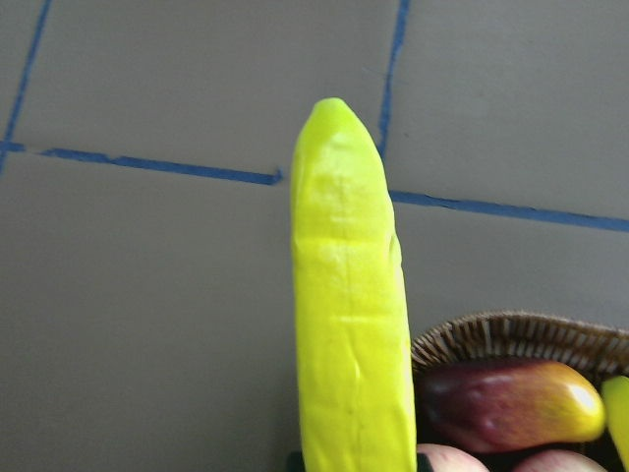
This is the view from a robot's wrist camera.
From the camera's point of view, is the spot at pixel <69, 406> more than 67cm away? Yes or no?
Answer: No.
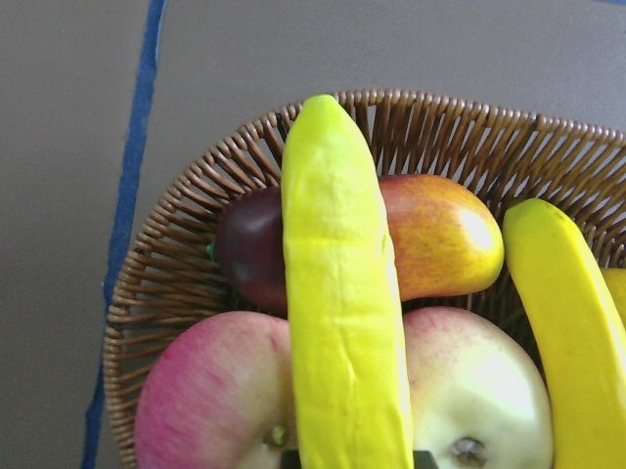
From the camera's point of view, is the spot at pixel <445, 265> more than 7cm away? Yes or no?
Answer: Yes.
